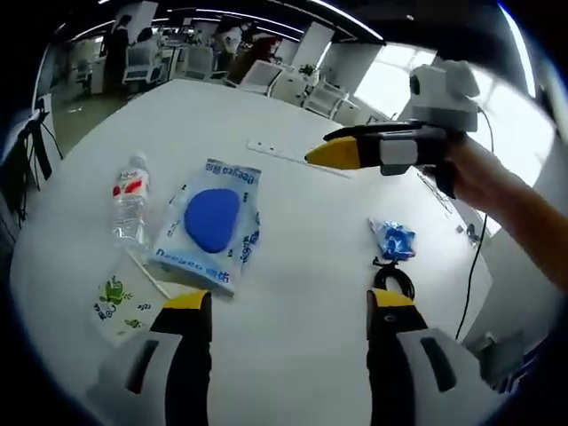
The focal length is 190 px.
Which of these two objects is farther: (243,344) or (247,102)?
(247,102)

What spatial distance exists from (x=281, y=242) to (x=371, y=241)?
202 mm

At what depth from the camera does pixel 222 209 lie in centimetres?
25.4

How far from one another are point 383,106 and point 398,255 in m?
3.604

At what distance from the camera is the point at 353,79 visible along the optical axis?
3.556 meters

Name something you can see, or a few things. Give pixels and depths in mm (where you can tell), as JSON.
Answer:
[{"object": "packet", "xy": [232, 178], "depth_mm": 298}, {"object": "white table", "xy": [293, 222], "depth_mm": 309}, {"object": "clear water bottle", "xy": [130, 200]}]

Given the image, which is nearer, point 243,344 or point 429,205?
point 243,344

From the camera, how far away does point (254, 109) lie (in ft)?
2.019

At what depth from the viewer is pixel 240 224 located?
25.7cm

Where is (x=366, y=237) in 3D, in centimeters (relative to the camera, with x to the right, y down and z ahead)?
(15.8, 5.4, 36.1)

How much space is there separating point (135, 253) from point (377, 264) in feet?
1.187

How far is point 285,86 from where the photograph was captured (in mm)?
2484

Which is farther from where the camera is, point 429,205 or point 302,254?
point 429,205

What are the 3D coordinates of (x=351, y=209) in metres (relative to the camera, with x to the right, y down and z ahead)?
(0.141, -0.003, 0.406)

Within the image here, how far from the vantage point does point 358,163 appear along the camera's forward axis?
0.148 m

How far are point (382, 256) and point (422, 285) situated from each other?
147 millimetres

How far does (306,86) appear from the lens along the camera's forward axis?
2.574m

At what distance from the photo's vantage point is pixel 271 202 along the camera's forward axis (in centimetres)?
31.8
